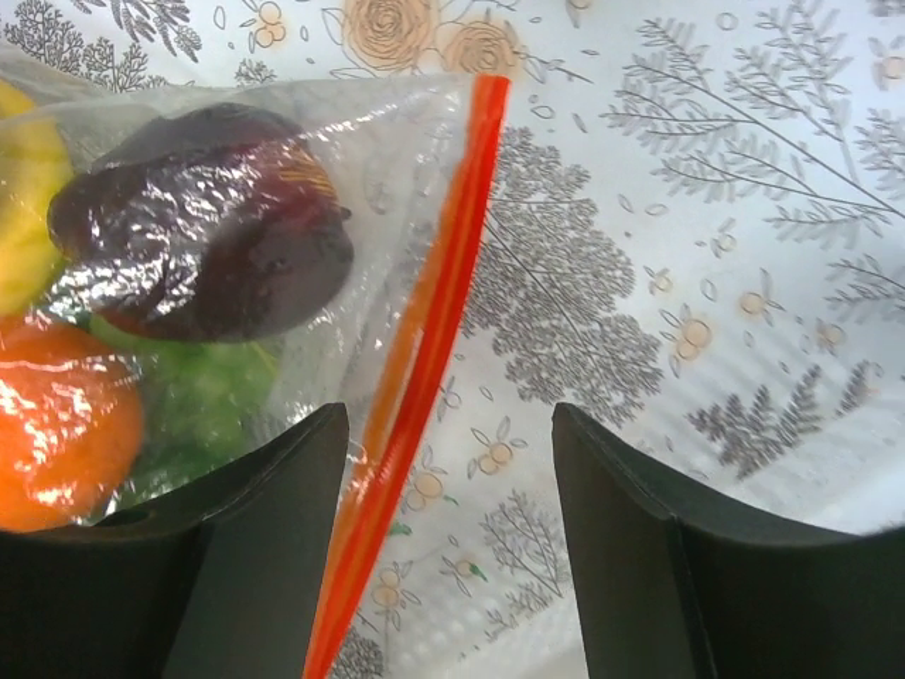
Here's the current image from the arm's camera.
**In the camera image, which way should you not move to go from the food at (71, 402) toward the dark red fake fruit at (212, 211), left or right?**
left

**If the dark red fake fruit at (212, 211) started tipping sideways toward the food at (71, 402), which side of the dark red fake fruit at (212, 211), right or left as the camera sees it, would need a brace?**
left

